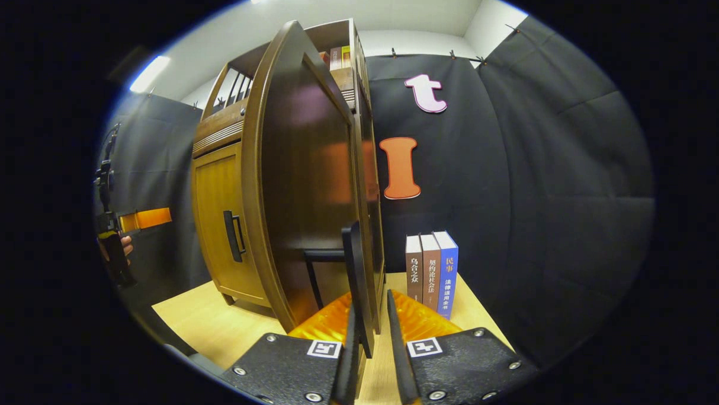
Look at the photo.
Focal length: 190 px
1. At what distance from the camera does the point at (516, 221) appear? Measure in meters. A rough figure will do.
approx. 0.70 meters
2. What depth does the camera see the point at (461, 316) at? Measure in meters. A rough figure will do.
approx. 0.40 meters
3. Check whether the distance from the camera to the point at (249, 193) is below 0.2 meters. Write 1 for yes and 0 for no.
1
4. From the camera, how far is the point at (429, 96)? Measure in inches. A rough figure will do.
approx. 31 inches
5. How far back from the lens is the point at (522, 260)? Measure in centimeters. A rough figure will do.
approx. 66 centimeters
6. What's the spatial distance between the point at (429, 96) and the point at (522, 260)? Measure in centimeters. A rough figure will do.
approx. 108 centimeters
